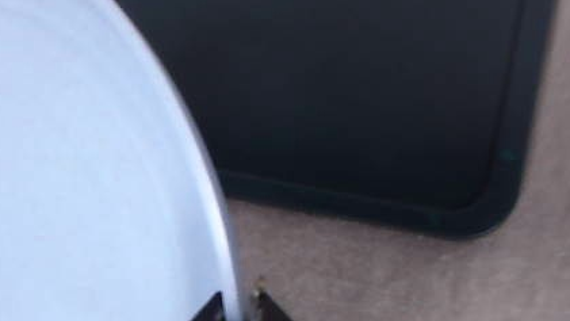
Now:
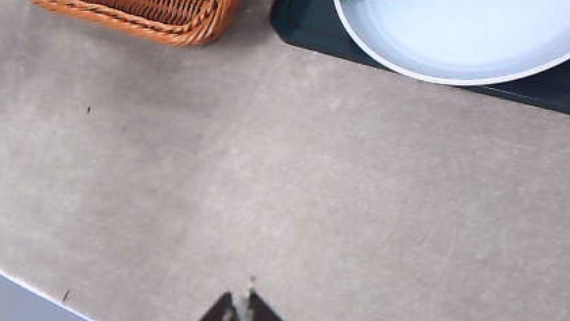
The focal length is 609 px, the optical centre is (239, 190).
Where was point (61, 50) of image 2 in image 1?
out of view
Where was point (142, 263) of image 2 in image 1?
out of view
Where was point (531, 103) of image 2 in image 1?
[349, 220]
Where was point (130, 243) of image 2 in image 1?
out of view
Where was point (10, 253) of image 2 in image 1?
out of view
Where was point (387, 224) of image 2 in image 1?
out of view
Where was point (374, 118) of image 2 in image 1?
hidden
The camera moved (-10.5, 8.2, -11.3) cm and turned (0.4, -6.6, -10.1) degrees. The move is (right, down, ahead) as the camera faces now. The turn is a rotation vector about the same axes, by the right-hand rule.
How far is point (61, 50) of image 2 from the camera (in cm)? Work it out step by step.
In image 1: out of view, so can't triangulate
Depth by eye ≈ 55.8 cm
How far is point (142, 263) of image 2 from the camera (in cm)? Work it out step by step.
In image 1: out of view, so can't triangulate
Depth by eye ≈ 46.0 cm
